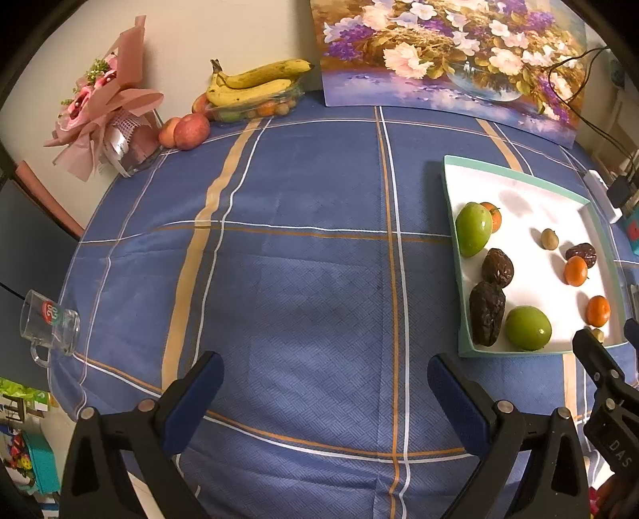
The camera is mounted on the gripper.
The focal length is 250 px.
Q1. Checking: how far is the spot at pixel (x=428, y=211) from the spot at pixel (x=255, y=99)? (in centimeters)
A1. 34.7 centimeters

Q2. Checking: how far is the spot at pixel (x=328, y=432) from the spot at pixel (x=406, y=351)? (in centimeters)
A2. 9.2 centimeters

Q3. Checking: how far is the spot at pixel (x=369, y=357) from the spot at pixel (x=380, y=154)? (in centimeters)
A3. 25.0 centimeters

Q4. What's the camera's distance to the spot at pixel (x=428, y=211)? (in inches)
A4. 9.6 inches

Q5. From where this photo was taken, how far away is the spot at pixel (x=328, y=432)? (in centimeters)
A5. 17.0 centimeters

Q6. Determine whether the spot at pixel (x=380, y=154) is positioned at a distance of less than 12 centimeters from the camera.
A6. no

